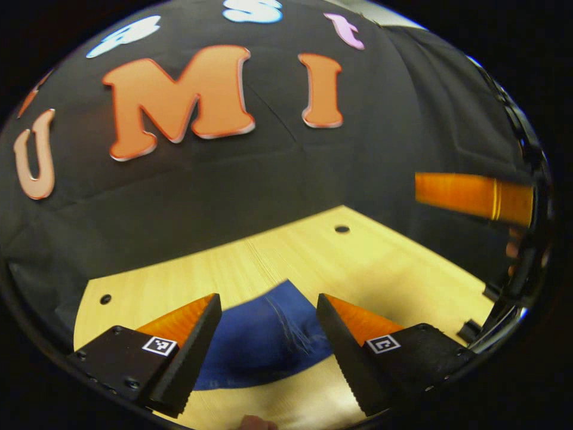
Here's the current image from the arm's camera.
point <326, 140> depth (from camera) - 45.9 cm
line length point <326, 140> to point <294, 146> - 9.0 cm
point <294, 146> range from camera - 44.4 cm
more distant: point <366, 346> or point <297, 90> - Point <297, 90>
d(point <273, 137>, point <351, 112>) - 22.6 cm
lens-to-point <303, 135> distance - 43.1 cm
